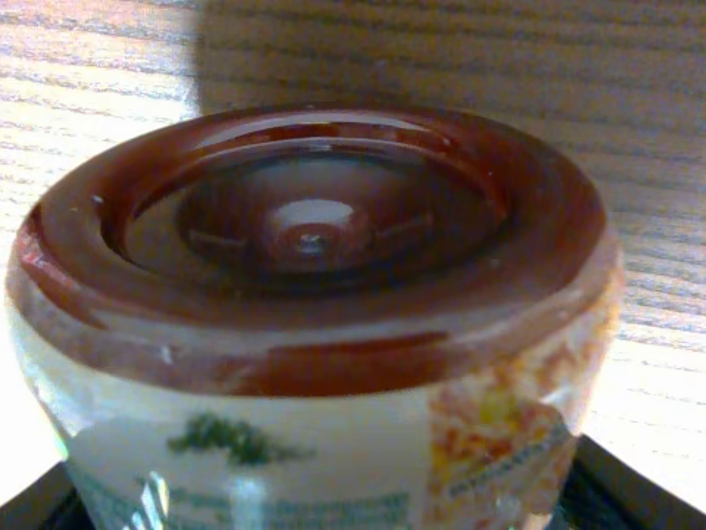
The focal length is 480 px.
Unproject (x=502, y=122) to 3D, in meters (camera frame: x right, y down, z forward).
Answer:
(0.026, -0.024, 0.084)

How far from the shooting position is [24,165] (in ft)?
0.314

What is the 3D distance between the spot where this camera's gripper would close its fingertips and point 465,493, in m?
0.050

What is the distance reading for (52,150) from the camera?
0.306 feet

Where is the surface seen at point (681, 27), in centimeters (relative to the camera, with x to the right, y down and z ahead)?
(4.9, -3.6, 7.5)

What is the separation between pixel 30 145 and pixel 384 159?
0.073 metres

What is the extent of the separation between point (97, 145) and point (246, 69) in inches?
1.39

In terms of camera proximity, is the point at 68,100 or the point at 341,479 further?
the point at 68,100

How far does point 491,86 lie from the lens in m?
0.081

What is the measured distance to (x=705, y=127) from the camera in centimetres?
8.2

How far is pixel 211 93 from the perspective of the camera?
85mm

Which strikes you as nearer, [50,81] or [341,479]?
[341,479]

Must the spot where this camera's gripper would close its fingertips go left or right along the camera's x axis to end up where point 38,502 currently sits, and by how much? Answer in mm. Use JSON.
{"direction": "left", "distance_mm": 31}

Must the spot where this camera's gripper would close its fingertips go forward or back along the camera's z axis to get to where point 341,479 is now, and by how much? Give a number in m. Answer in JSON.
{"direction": "back", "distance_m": 0.050}

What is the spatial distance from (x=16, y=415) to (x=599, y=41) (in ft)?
0.586

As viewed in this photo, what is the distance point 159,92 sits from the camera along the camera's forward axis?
0.281 feet

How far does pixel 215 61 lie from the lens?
0.082 meters

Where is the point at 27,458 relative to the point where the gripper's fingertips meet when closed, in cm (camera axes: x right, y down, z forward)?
(-10.4, 3.2, 5.9)

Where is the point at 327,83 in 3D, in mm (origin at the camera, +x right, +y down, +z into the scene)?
(-5, -32, 83)

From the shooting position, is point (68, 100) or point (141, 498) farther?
point (68, 100)

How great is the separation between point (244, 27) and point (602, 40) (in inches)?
2.25

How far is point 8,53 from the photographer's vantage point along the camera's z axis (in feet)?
0.274

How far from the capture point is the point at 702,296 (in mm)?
99

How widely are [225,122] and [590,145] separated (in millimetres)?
63

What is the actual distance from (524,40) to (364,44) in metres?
0.025
